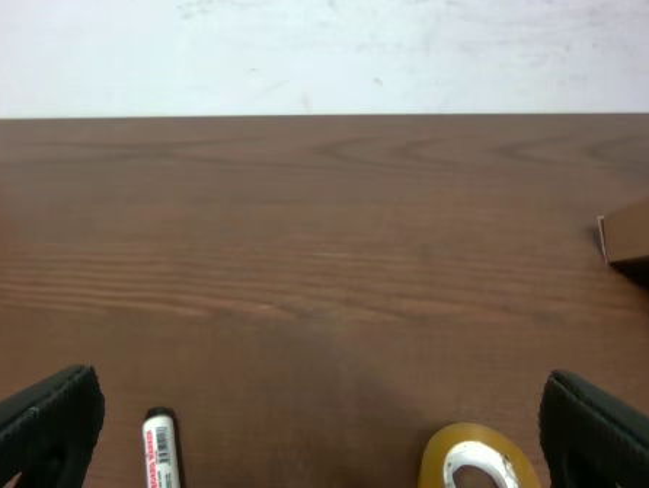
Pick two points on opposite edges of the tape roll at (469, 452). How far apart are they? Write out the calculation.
True size ~ 4.7 cm
Edges: (424, 455), (524, 455)
Size in pixels = 524 - 424 = 100 px
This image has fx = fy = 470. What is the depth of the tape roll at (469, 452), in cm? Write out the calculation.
Distance from the camera = focal length * true size / size in pixels = 470 * 4.7 / 100 = 22.1 cm
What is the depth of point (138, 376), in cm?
29.6
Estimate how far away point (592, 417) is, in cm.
7.7
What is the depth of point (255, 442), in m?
0.26
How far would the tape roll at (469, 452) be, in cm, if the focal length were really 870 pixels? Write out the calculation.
Distance from the camera = focal length * true size / size in pixels = 870 * 4.7 / 100 = 40.9 cm
